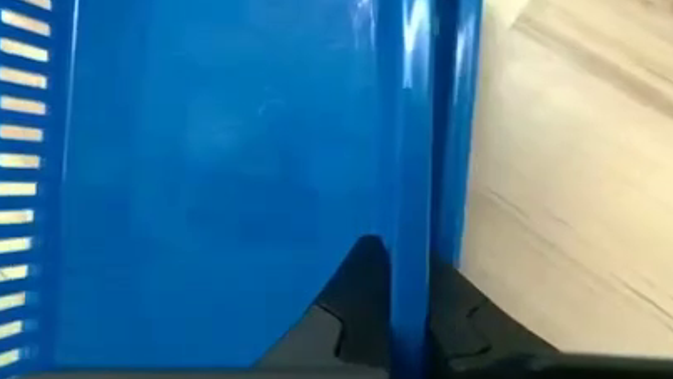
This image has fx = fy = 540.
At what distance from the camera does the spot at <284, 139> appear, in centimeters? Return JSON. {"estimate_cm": 16.6}
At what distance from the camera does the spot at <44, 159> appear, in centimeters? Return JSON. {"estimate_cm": 17.6}
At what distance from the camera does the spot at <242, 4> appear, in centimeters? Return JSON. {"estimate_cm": 16.9}
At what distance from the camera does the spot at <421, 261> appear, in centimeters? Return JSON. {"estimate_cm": 7.1}
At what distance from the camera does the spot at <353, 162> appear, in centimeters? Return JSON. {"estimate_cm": 16.2}
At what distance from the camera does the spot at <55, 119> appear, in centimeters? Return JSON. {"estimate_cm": 17.8}
